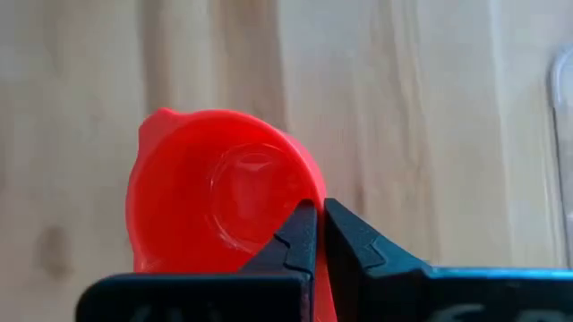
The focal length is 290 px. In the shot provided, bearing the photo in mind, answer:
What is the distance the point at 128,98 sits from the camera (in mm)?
183

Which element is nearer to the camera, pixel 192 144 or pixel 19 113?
pixel 192 144

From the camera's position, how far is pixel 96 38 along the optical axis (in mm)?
183

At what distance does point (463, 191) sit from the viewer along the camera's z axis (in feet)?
0.607

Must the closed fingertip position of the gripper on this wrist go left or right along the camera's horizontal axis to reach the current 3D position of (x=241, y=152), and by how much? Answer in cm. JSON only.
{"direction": "left", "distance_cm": 3.4}

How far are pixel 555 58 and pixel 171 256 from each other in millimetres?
254

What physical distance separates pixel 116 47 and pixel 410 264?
20.6cm

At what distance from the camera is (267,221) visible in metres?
0.136

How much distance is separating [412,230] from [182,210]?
0.139 metres

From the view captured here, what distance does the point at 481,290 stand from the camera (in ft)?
0.112

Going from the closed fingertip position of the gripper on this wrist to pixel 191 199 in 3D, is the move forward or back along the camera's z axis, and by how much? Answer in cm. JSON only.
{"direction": "forward", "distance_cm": 2.2}

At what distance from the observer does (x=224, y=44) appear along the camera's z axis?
0.604ft

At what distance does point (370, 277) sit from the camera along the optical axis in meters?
0.057

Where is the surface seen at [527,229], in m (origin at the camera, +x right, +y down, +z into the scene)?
(0.152, 0.044, 0.185)

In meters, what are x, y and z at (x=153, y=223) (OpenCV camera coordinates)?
(-0.056, 0.025, 0.118)

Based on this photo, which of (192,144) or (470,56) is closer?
(192,144)

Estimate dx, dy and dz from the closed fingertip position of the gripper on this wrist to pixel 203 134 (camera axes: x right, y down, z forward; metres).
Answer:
(-0.047, -0.030, 0.012)

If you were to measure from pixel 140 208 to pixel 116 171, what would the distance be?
0.086 metres

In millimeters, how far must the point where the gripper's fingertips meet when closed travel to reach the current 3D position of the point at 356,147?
86

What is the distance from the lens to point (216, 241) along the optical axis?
133 millimetres

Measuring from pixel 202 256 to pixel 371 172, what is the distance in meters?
0.112

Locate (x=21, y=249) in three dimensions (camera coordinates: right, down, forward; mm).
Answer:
(-171, 56, 181)

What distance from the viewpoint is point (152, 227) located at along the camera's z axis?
0.117 metres

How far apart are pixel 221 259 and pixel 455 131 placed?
16.0cm
